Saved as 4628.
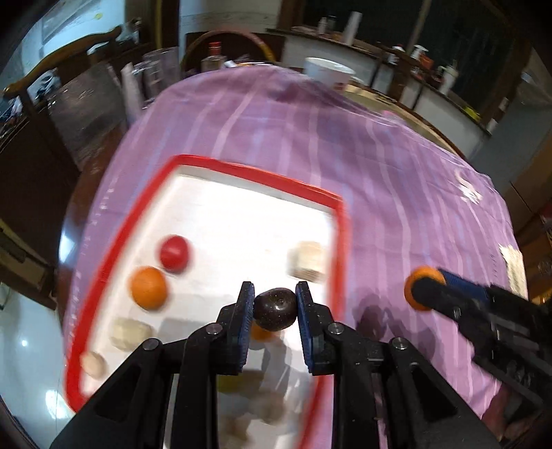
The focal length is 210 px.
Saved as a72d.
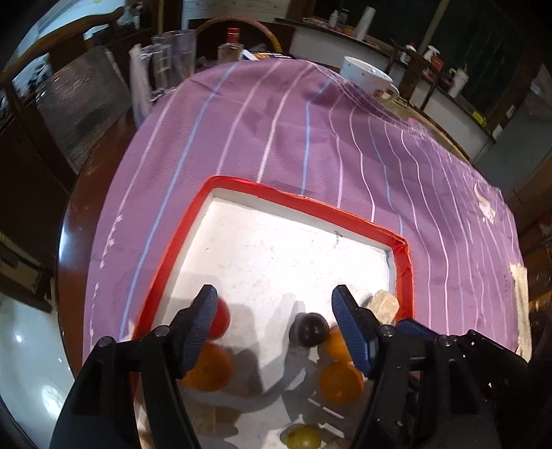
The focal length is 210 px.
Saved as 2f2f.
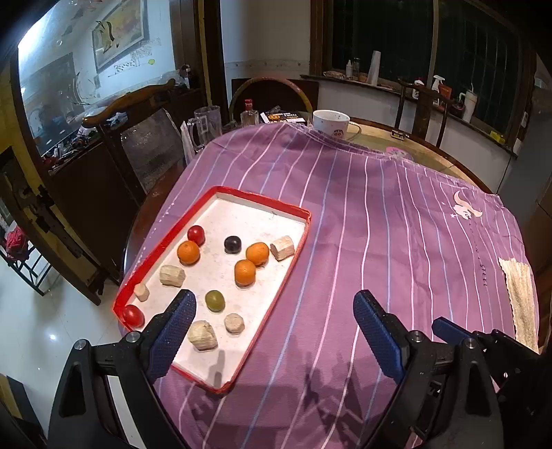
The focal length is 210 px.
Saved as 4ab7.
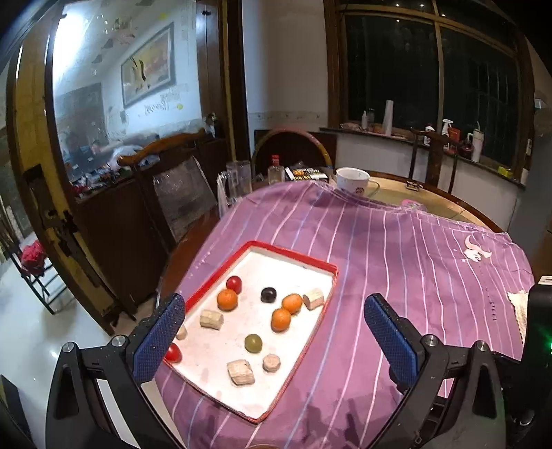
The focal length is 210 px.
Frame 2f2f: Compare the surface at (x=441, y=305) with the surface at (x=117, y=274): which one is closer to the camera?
The surface at (x=441, y=305)

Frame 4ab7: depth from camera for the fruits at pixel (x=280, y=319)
29.2 centimeters

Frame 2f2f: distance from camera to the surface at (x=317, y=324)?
24.9 centimeters

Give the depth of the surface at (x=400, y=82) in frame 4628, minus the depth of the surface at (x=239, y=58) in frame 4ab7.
-38.3 centimeters

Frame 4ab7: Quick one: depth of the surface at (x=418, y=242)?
44.4 centimeters

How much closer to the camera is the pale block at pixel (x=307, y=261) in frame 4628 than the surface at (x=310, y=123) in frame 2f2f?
53.0 centimeters

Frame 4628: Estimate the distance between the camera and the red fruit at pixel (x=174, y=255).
16.1 centimeters

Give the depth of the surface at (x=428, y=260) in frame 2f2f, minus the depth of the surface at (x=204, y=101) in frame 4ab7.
-111.2 centimeters

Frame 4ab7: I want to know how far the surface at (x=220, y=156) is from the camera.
156.5 centimeters

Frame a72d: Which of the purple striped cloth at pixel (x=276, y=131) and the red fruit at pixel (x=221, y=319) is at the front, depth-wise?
The red fruit

